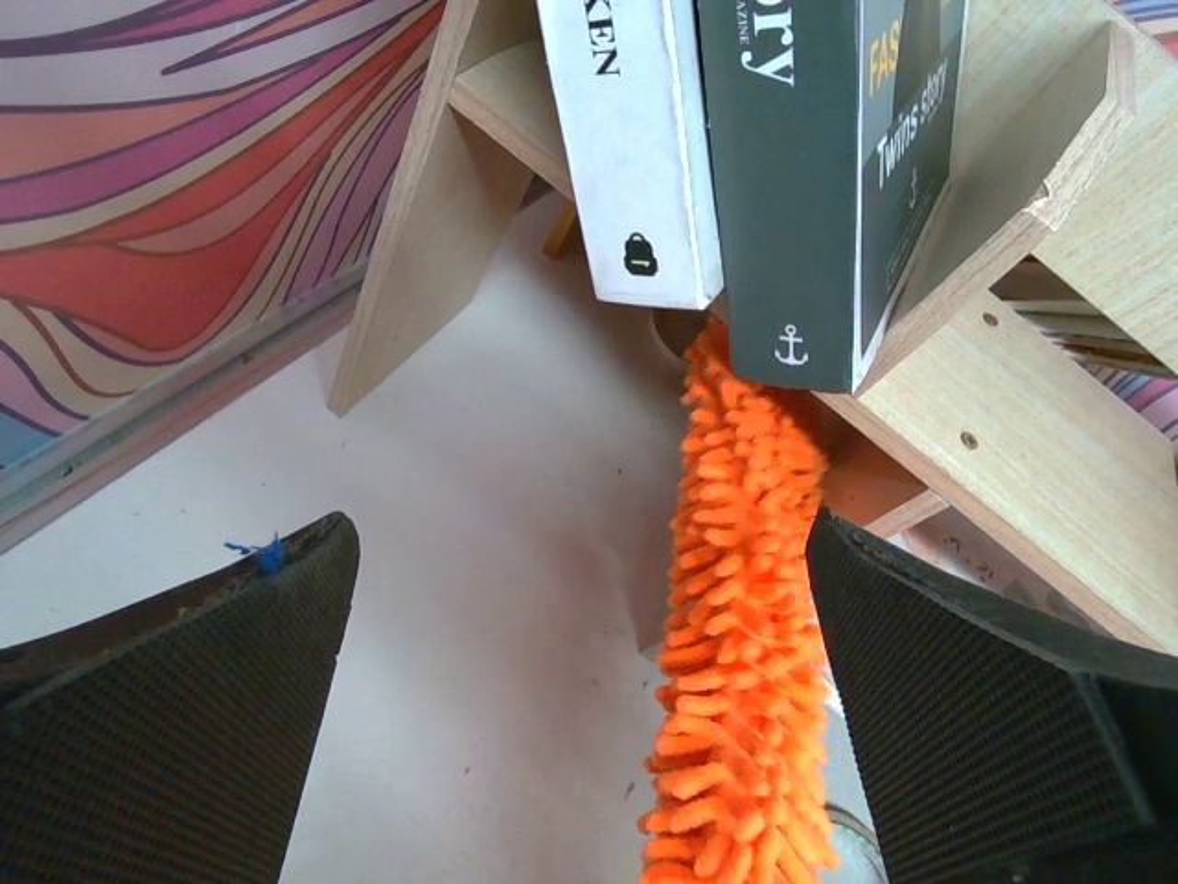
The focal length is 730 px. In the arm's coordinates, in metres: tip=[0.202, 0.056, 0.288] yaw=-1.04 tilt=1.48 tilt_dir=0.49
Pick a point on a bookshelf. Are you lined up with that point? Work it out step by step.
Bookshelf: at (976, 418)
Spot straight below the gripper: (342, 763)
Gap right in the image ~ 0.194 m
Gap up in the image ~ 0.108 m
Image right, in the arm's axes = (cos(yaw), sin(yaw)) = (cos(-1.04), sin(-1.04)) = (0.506, -0.862)
Image up, in the arm's axes = (-sin(yaw), cos(yaw)) = (0.862, 0.506)
Move = gap right * image right + gap up * image up = 0.194 * (0.506, -0.862) + 0.108 * (0.862, 0.506) = (0.191, -0.113) m
Target = tip + move = (0.202, 0.056) + (0.191, -0.113) = (0.393, -0.057) m
Length of the move = sqrt(0.191**2 + (-0.113)**2) = 0.222 m
Lined up (within 0.02 m)? 0.222 >= 0.02, so no
